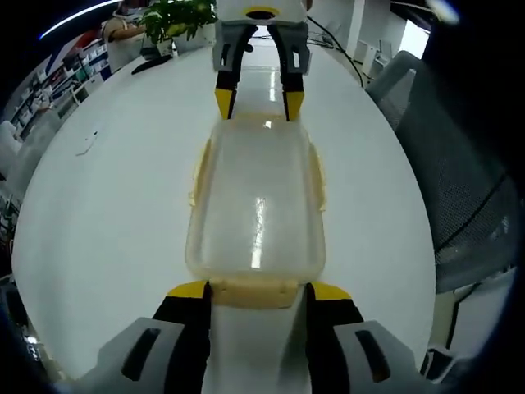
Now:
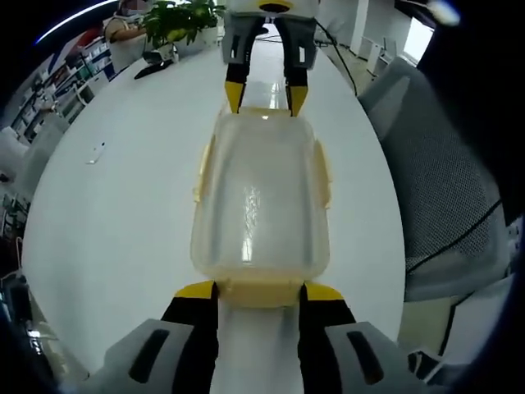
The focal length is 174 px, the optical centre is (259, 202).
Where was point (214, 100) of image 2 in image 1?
hidden
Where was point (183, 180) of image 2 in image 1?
[184, 166]
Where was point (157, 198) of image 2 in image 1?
[151, 188]
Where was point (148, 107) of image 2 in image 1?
[145, 98]
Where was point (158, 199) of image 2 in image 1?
[153, 189]
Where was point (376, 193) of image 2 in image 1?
[400, 181]
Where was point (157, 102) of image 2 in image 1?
[156, 92]
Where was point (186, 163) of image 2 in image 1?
[188, 148]
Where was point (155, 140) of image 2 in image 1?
[152, 127]
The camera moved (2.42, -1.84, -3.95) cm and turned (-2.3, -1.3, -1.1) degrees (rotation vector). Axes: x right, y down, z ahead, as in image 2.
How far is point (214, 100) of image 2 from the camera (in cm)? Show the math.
Match in image 1: hidden, so can't triangulate
Depth ≈ 29.2 cm
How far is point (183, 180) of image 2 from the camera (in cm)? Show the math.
Match in image 1: (184, 166)
Lens distortion: too large to triangulate
Depth ≈ 21.4 cm
